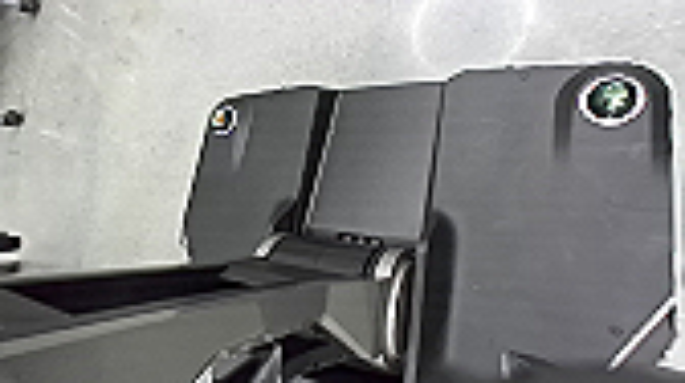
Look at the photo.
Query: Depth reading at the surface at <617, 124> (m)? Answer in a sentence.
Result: The estimated depth of the surface at <617, 124> from the camera is 0.377 metres.
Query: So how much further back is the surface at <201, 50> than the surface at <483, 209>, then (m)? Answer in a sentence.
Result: Behind the surface at <483, 209>, at a greater camera distance, sits the surface at <201, 50>, by 0.670 metres.
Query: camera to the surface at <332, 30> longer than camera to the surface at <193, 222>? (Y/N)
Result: Y
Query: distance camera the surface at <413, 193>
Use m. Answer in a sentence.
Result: From the viewpoint of this photo, the surface at <413, 193> is 0.484 metres away.
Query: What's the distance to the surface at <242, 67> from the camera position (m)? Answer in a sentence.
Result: Relative to the camera, the surface at <242, 67> sits at a depth of 1.005 metres.
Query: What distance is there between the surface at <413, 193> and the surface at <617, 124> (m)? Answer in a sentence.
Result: A straight line from the surface at <413, 193> to the surface at <617, 124> would be 0.228 metres long.
